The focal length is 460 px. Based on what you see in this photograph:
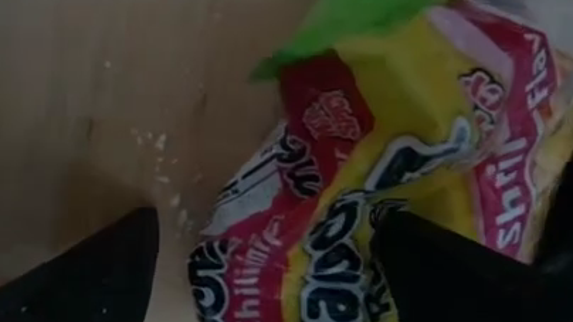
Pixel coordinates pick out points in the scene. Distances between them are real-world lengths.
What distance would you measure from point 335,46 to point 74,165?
0.176 feet

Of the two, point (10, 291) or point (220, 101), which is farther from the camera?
point (220, 101)

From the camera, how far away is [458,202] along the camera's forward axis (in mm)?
99

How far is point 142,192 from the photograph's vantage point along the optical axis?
9.0cm

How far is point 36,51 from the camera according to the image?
6.9 cm

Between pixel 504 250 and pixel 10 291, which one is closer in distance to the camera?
pixel 10 291

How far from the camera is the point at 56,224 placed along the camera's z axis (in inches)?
3.25

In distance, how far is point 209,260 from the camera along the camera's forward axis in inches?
3.54

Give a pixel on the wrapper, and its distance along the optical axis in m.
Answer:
(413,173), 0.089 m

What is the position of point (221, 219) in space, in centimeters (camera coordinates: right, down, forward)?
(-1.3, 1.1, 8.9)

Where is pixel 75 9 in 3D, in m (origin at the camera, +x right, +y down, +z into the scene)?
(-0.034, -0.025, 0.070)

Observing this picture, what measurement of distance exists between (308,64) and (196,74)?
0.022 meters

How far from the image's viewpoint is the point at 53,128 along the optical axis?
0.248ft

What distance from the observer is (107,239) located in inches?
3.16

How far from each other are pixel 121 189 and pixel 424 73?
6.2 centimetres

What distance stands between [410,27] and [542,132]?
0.042 m

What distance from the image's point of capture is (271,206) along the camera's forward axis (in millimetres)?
89
